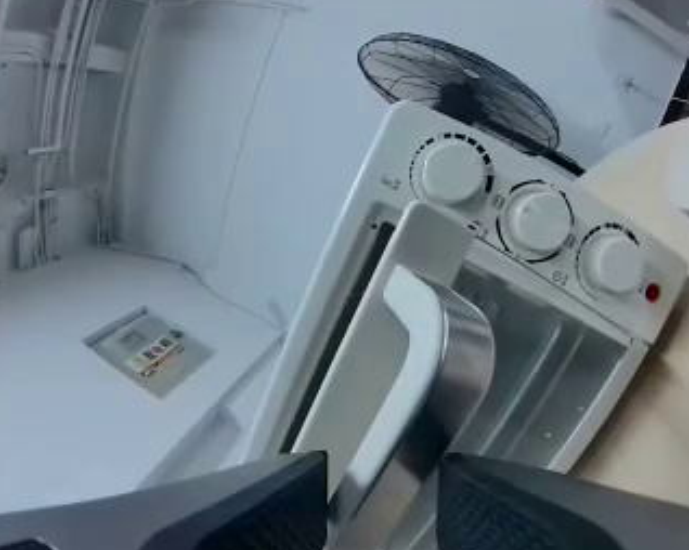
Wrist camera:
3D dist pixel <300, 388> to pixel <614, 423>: 0.26 metres
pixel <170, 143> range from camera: 1.93 metres
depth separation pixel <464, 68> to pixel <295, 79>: 0.53 metres
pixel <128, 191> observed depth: 2.11 metres
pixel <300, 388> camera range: 0.24 metres
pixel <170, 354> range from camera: 1.56 metres
